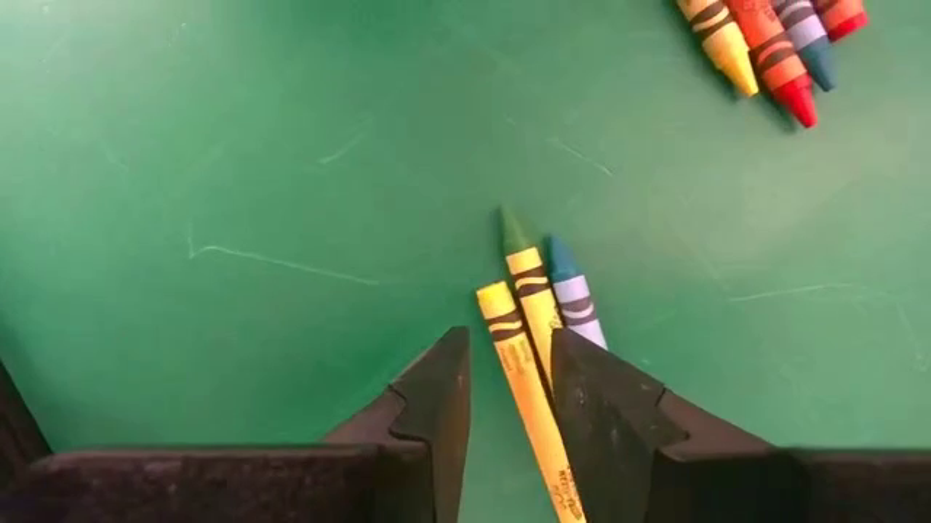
Query: Tell me how much farther the gripper must advance to line up with the yellow-gold crayon seen at (521, 254). A rough figure will do.
Result: Something like 2 cm.
Query: Tell me how much farther the gripper must advance to line up with the yellow crayon seen at (716, 29). A rough figure will do.
Result: Something like 3 cm.
Query: how far to strafe and how far to raise or lower to aim at the yellow crayon seen at (716, 29)
A rough figure will do.
Result: You'd go 5 cm right and 7 cm up.
Query: Is the blue crayon seen at (570, 285) left or right of the robot hand?
Result: My answer: right.
Query: In this camera frame, is the yellow-gold crayon seen at (521, 254) above or below where the gripper is pointing, i.e. should it move up or down?
Result: Up, toward the yellow-gold crayon seen at (521, 254).
